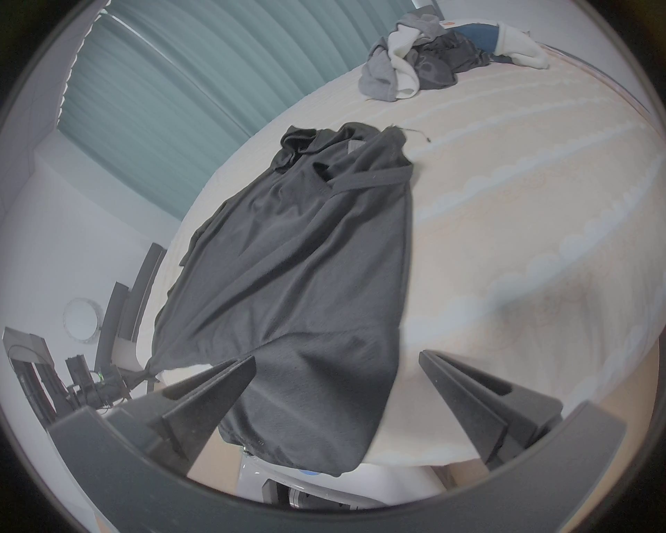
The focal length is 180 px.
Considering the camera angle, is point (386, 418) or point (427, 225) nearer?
point (386, 418)

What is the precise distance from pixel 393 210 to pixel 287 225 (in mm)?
114

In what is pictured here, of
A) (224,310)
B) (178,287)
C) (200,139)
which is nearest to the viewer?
(224,310)

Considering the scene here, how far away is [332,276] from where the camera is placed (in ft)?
0.440

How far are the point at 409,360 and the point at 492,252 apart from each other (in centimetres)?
8.2

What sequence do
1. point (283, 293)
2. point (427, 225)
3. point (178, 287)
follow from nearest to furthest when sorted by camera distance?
point (427, 225) < point (283, 293) < point (178, 287)

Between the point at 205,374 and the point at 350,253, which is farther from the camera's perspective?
the point at 350,253

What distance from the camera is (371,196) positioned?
13.9 centimetres

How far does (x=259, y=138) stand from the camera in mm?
769

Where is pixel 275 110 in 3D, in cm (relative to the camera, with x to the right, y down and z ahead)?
(-46.7, -128.7, 115.1)

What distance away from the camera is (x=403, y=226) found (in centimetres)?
12.3

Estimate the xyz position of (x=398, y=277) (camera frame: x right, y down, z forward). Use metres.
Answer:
(0.041, 0.006, 0.108)

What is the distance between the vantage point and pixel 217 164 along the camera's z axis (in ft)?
4.896

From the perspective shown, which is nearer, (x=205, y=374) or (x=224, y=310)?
(x=205, y=374)

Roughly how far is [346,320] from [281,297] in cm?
6.6

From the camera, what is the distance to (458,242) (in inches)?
4.02

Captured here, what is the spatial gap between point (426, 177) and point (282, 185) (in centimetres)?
20.4

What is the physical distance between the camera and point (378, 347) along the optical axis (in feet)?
0.323

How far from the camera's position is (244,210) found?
30.8 cm

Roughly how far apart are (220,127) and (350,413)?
1.984 metres

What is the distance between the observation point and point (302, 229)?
178 mm

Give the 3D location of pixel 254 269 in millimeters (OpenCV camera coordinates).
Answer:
(-83, 3, 184)

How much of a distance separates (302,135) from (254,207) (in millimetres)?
145
